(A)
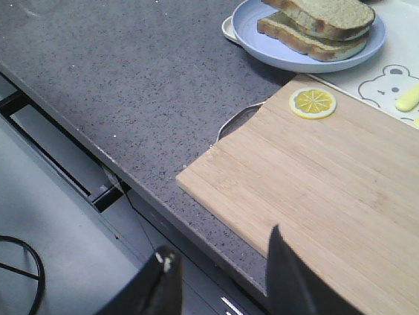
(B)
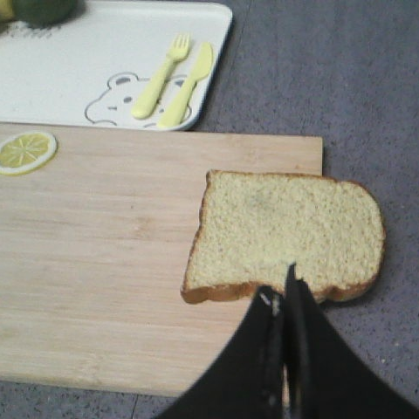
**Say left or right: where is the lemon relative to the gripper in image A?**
right

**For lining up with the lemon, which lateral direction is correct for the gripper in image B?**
left

